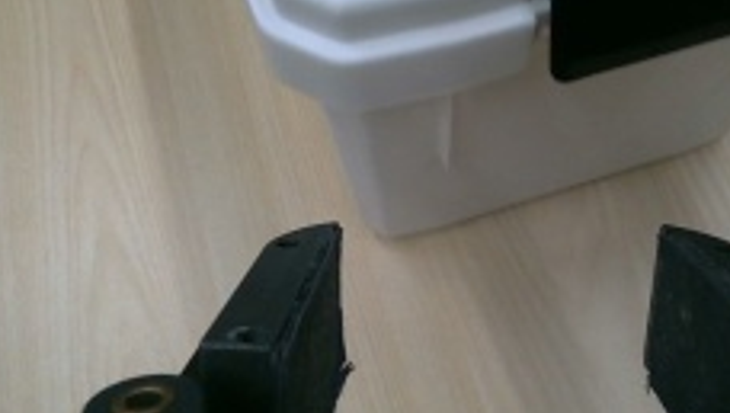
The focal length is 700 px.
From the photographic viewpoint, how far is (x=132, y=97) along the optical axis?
1.010ft

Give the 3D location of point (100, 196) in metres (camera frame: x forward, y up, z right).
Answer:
(0.290, 0.004, -0.105)

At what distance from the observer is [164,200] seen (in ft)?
0.94

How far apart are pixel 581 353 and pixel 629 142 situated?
79mm

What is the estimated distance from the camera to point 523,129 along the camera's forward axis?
212mm

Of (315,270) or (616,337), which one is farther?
(616,337)

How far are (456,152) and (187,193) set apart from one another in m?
0.12

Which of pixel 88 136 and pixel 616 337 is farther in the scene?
pixel 88 136

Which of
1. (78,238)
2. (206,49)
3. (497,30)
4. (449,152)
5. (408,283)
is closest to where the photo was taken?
(497,30)

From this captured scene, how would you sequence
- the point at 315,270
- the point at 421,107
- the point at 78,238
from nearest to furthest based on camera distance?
the point at 315,270
the point at 421,107
the point at 78,238

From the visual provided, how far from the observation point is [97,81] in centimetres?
31.3

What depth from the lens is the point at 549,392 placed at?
0.24m

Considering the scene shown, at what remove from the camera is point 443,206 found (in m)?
0.25

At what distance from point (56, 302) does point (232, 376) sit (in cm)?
22.7

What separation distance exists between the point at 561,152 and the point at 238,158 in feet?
0.43

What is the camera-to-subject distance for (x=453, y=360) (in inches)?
9.85

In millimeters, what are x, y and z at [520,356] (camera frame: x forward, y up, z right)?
(248, -55, 57)

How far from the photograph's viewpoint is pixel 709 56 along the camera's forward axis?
0.20 metres

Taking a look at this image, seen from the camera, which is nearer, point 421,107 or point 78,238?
point 421,107

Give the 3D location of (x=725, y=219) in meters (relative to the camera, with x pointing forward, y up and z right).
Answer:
(0.263, -0.005, 0.142)

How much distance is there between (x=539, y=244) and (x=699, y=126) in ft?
0.24

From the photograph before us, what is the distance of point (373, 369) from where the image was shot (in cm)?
25.1

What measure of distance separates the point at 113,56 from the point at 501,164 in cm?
18.6
